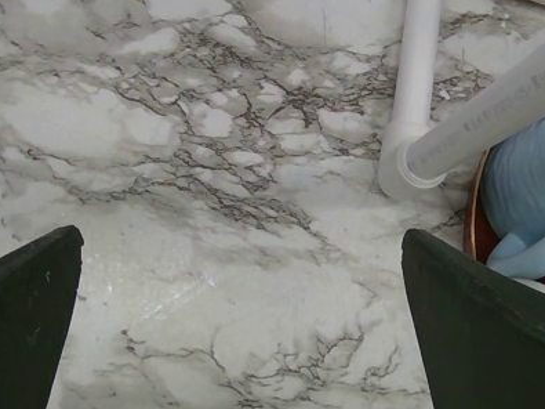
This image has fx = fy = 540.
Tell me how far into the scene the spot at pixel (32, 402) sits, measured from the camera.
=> 4.7 inches
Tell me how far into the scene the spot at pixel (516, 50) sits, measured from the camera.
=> 16.6 inches
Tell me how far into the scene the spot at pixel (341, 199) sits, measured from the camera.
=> 14.5 inches
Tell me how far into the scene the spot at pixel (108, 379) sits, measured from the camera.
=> 12.6 inches
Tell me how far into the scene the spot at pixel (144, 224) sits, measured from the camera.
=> 13.5 inches
